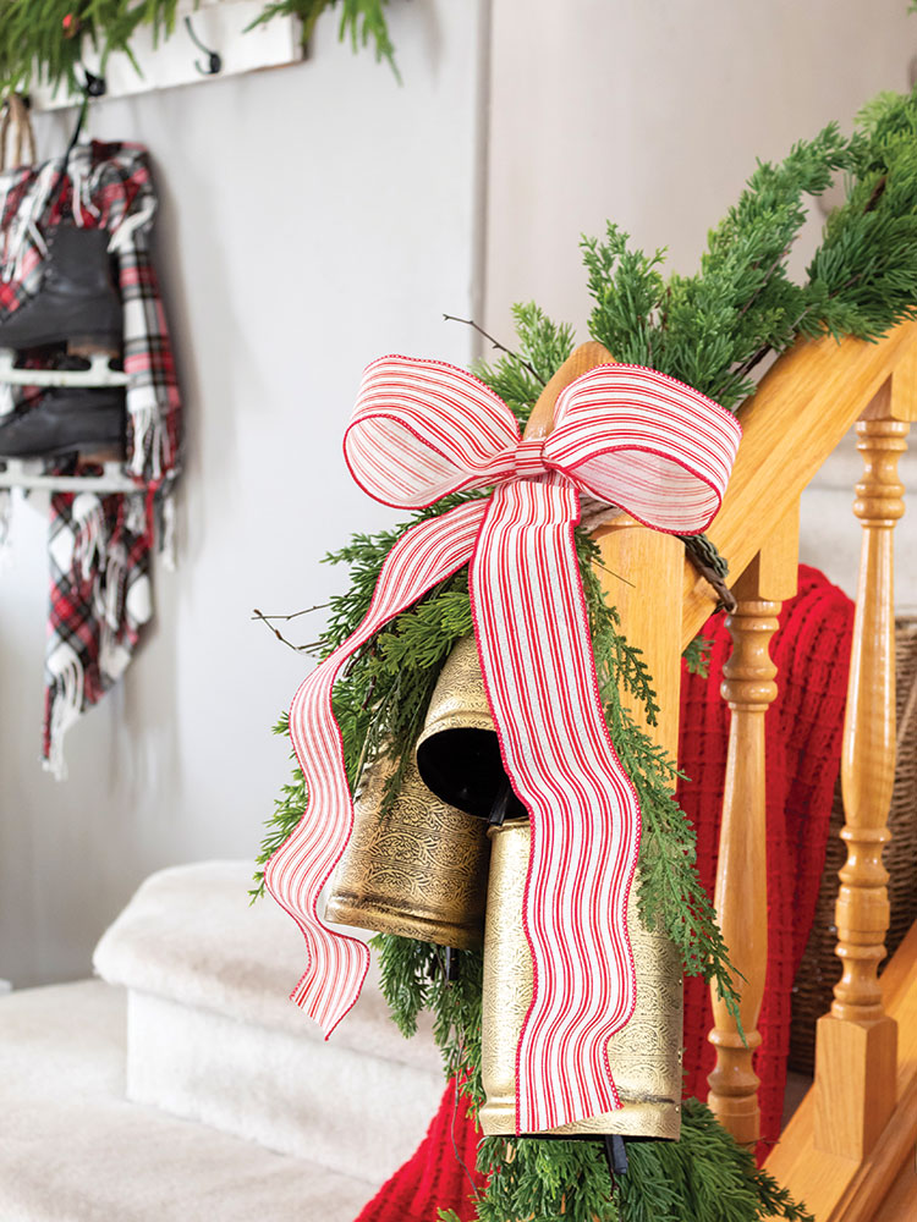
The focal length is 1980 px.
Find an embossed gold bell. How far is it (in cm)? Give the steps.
Position in the image: (626, 1049)
Endpoints: (489, 834), (665, 1137)
Size in pixels = sqrt((665 - 489)^2 + (1137 - 834)^2) = 350 px
Physical size ≈ 23.2 cm
Distance = focal length * physical size / size in pixels = 1980 * 23.2 / 350 = 131.2 cm
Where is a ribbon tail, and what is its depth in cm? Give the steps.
Position in the image: (559, 797)
Endpoints: (530, 484), (588, 1115)
Size in pixels = sqrt((588 - 530)^2 + (1115 - 484)^2) = 634 px
Physical size ≈ 40.0 cm
Distance = focal length * physical size / size in pixels = 1980 * 40.0 / 634 = 124.9 cm
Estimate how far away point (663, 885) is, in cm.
130.7
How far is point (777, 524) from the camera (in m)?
1.658
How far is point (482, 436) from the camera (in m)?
1.356
